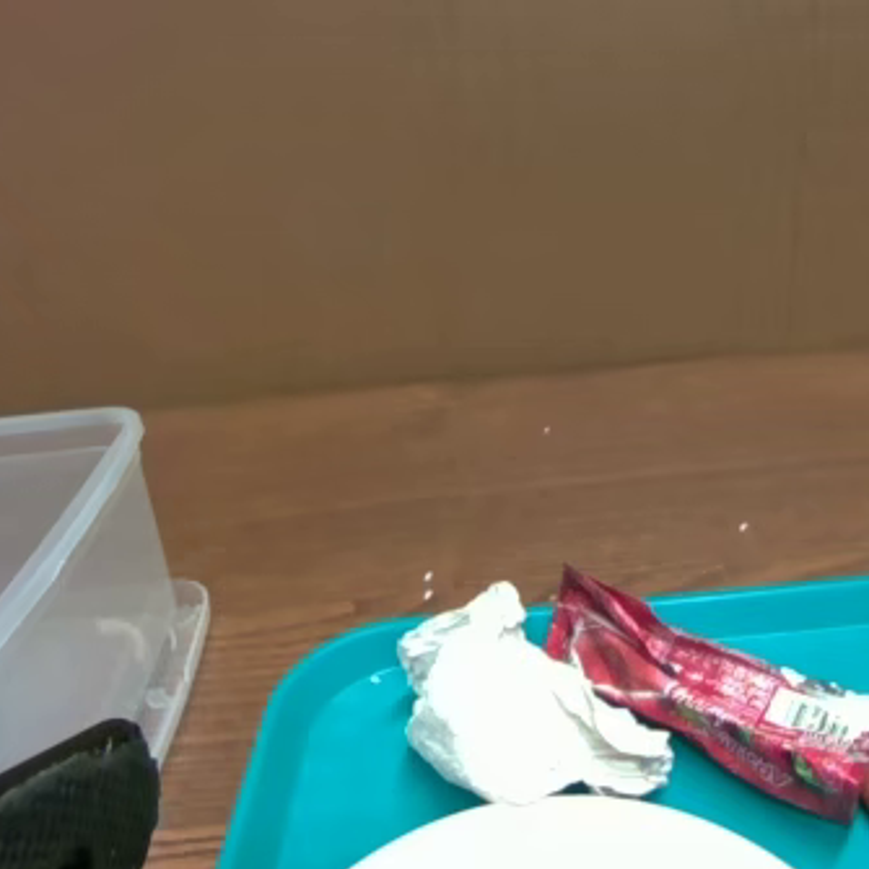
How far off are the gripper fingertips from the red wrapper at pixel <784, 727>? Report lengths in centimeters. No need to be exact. 23 cm.
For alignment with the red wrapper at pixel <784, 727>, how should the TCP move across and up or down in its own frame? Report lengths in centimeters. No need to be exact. 8 cm to the right, 14 cm down.
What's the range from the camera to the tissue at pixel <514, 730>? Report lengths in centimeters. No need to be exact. 28 cm.
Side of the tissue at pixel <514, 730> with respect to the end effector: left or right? Left.
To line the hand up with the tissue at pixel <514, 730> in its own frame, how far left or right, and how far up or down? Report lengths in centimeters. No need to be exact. 2 cm to the left, 13 cm down.
